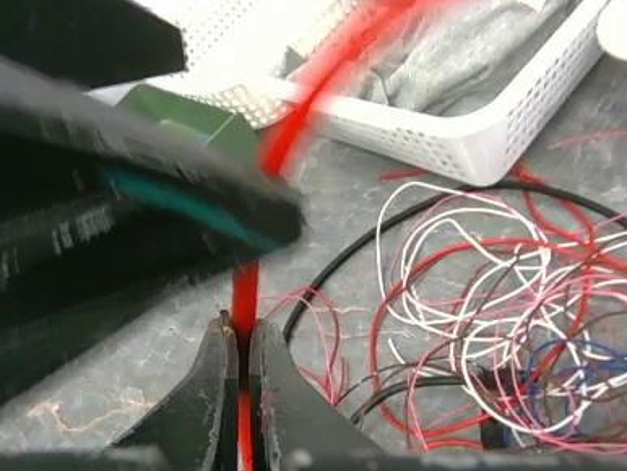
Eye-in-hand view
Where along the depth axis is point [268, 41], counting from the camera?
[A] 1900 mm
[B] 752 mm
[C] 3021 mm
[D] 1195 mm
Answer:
[B] 752 mm
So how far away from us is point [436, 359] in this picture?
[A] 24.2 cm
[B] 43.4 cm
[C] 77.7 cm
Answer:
[B] 43.4 cm
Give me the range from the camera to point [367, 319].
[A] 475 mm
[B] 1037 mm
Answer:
[A] 475 mm
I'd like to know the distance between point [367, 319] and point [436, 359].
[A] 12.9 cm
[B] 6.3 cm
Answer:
[B] 6.3 cm
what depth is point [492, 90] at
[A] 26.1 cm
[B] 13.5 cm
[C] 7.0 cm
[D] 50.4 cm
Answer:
[D] 50.4 cm
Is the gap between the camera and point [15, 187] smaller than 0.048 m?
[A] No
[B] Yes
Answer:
[A] No
